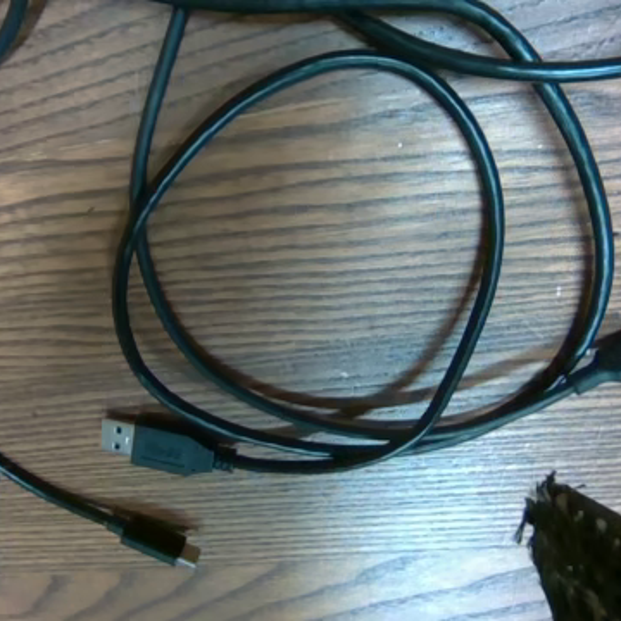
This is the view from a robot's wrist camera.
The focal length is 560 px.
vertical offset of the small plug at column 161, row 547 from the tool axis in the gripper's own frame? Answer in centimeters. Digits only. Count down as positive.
10.0

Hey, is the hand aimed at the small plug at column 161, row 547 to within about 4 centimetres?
No.

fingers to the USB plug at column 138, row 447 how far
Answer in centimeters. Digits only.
11.0

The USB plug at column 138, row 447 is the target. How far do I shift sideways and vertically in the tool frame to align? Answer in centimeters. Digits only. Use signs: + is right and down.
(-4.5, 5.6)

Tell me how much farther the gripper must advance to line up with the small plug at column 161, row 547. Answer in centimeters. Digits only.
7.9

